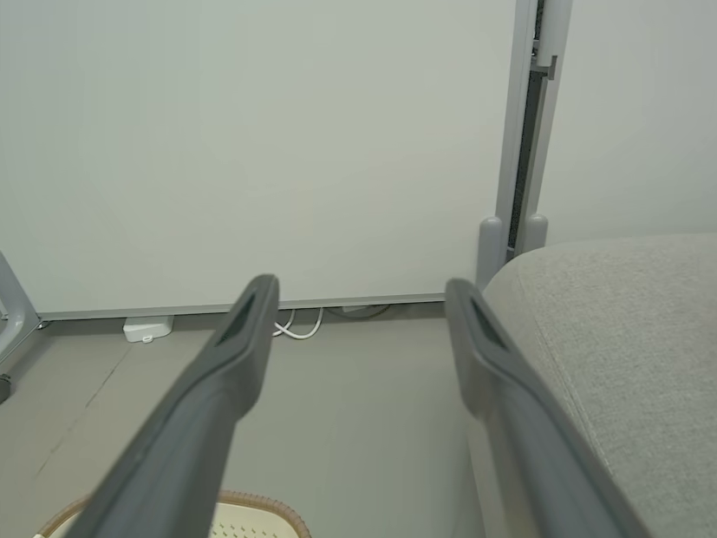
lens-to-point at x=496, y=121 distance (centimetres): 66.3
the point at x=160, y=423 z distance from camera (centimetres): 6.9
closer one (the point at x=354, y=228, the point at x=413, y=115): point at x=413, y=115
